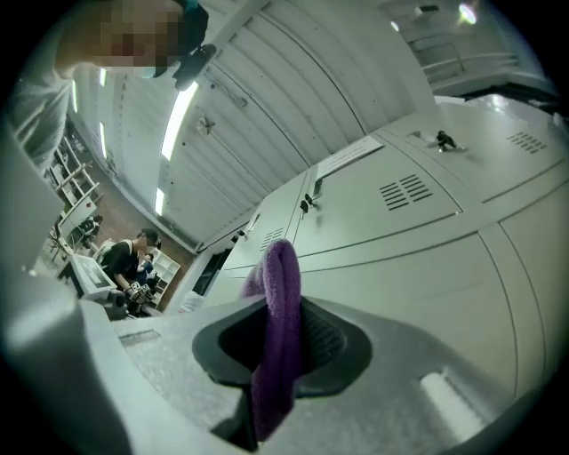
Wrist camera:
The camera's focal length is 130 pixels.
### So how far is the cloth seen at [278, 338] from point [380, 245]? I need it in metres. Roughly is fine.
Around 0.15 meters.

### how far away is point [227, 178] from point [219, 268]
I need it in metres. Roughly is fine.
Around 2.14 meters.

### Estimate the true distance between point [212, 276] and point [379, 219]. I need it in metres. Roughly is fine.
Around 3.50 meters.

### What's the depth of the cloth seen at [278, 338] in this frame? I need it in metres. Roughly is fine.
Around 0.08 meters.

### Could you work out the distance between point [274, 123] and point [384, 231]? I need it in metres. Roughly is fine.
Around 1.67 meters.

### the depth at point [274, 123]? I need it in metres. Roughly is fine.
Around 1.29 meters.

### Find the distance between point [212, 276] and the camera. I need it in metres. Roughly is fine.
Around 2.87 meters.

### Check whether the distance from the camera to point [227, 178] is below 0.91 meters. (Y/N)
N.

